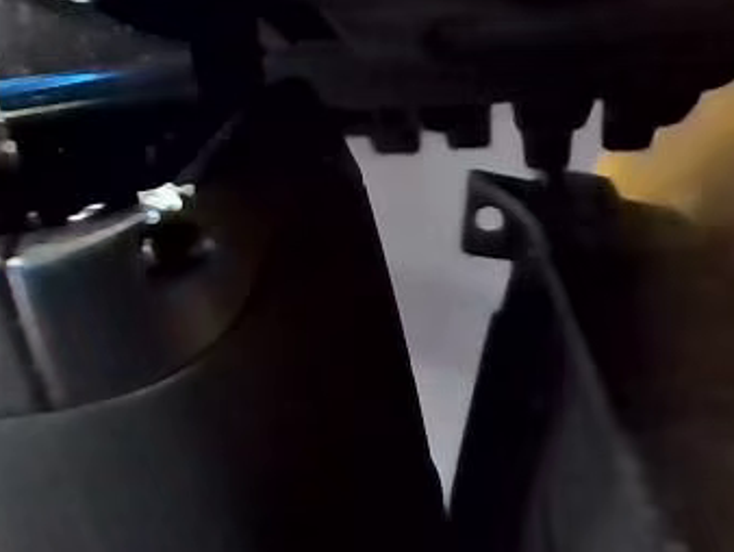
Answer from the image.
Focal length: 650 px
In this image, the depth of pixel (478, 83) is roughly 2.9 inches.
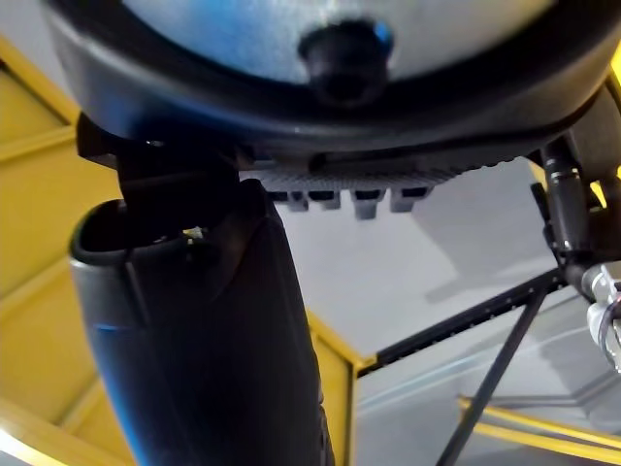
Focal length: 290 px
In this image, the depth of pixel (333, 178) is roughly 3.0 inches.
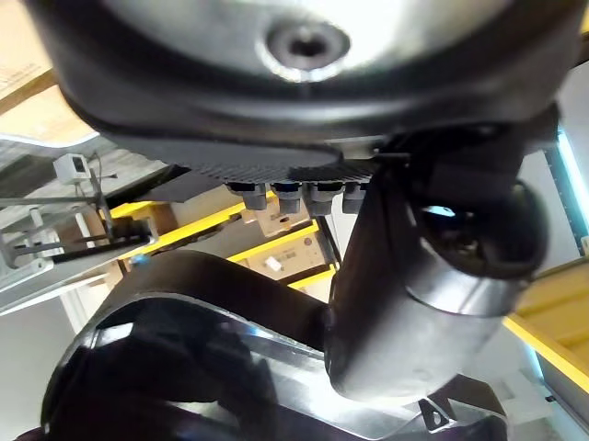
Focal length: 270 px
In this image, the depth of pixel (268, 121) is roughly 1.9 inches.
